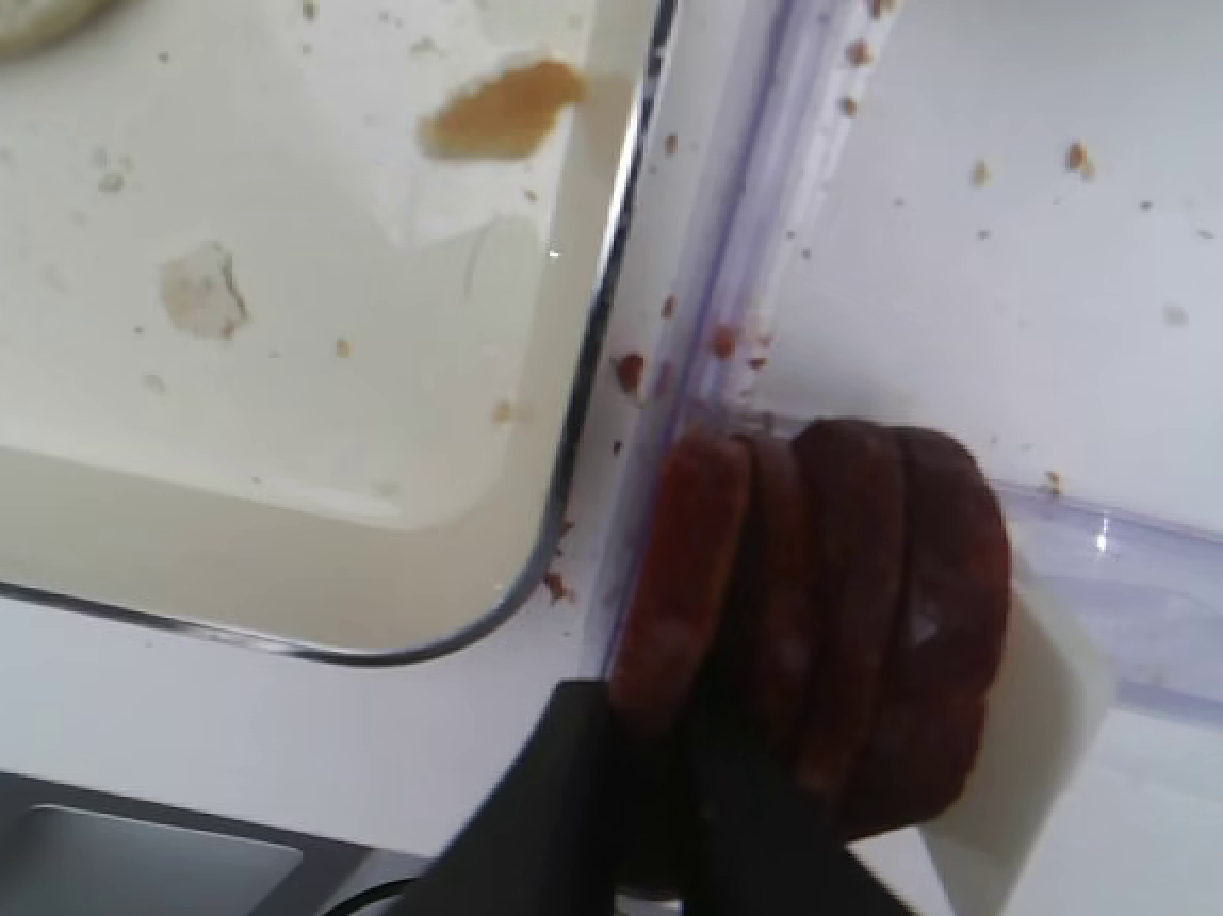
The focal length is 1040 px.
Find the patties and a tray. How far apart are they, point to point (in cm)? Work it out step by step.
Patties: at (685, 578), depth ≈ 10.8 cm
Tray: at (284, 578), depth ≈ 16.0 cm
Offset in the image plane ≈ 6.0 cm
Depth offset = 16.0 - 10.8 = 5.2 cm
Distance = sqrt(offset in the image plane^2 + depth offset^2) = sqrt(6.0^2 + 5.2^2) = 7.9 cm
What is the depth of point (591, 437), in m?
0.166
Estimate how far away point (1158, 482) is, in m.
0.167
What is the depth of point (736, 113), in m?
0.146
